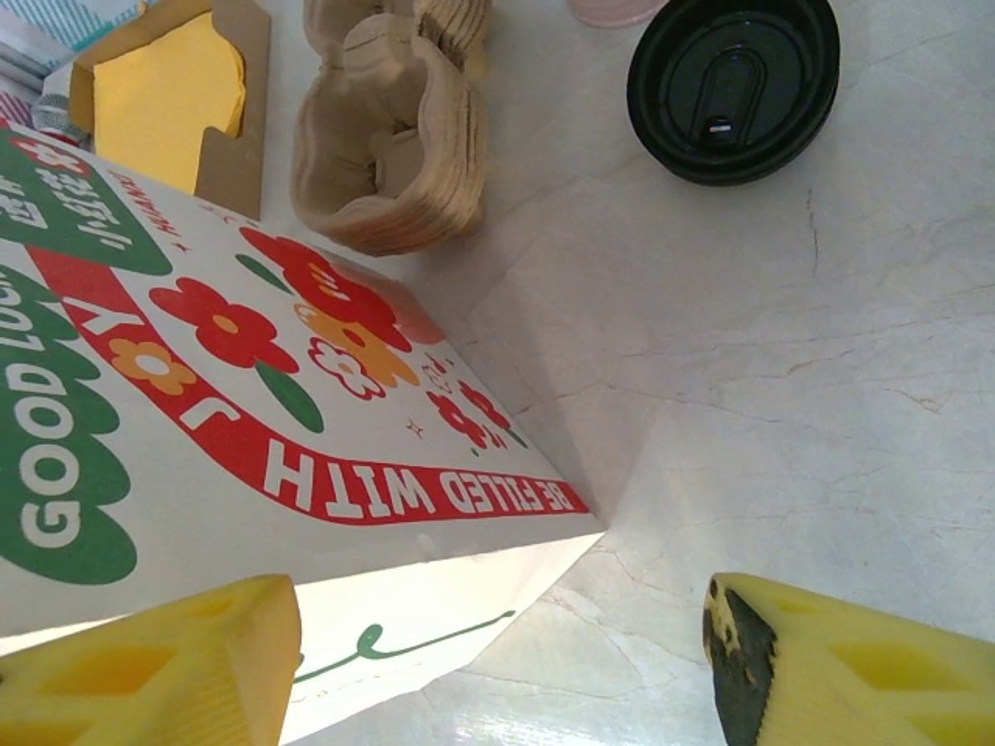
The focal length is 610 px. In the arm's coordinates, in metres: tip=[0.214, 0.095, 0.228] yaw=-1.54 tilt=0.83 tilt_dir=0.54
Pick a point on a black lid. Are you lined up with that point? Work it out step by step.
Black lid: pixel (734, 78)
Where the gripper would land, going straight down: (723, 551)
Error right in the image ≈ 0.032 m
Error up in the image ≈ 0.217 m
Image right, in the arm's axes = (cos(yaw), sin(yaw)) = (cos(-1.54), sin(-1.54)) = (0.031, -1.000)
Image up, in the arm's axes = (-sin(yaw), cos(yaw)) = (1.000, 0.031)
Move = error right × image right + error up × image up = 0.032 × (0.031, -1.000) + 0.217 × (1.000, 0.031) = (0.218, -0.025) m
Goal = tip + move = (0.214, 0.095) + (0.218, -0.025) = (0.432, 0.070) m
Length of the move = √(0.218² + (-0.025)²) = 0.219 m
Lined up (within 0.02 m)? 0.219 ≥ 0.02, so no
